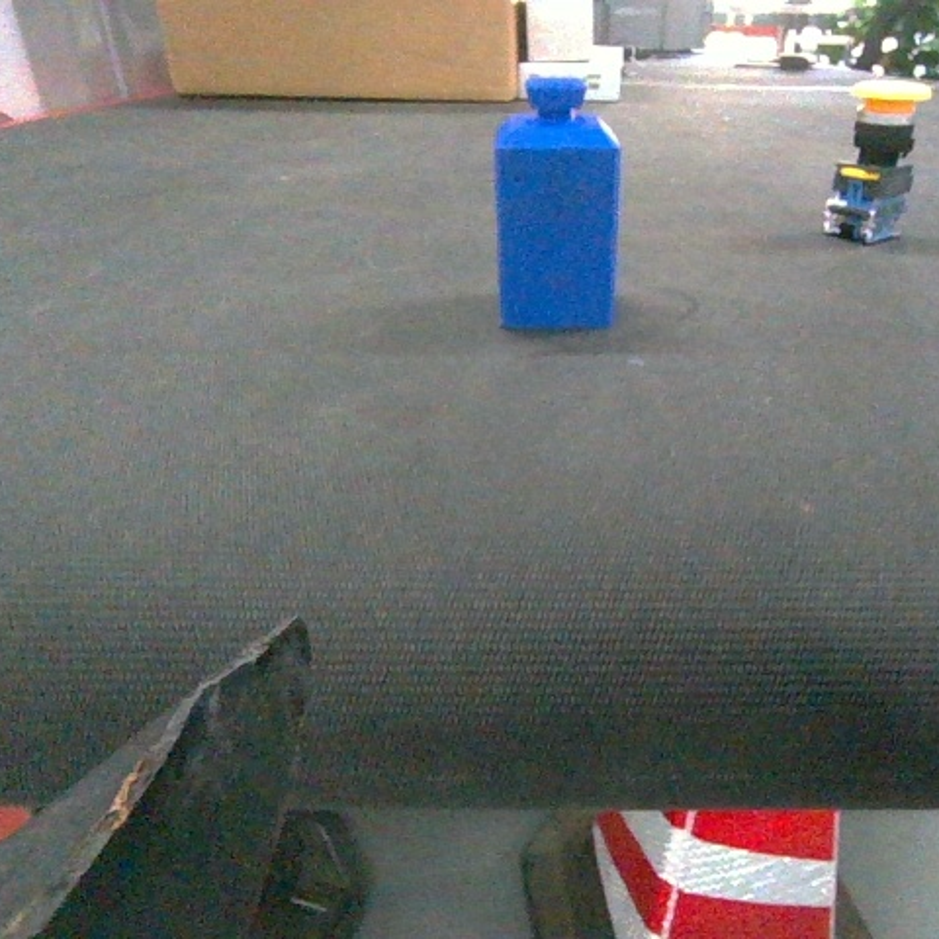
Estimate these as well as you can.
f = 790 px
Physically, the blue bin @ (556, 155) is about 9.1 centimetres in length.
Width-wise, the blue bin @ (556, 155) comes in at 4.4 centimetres.
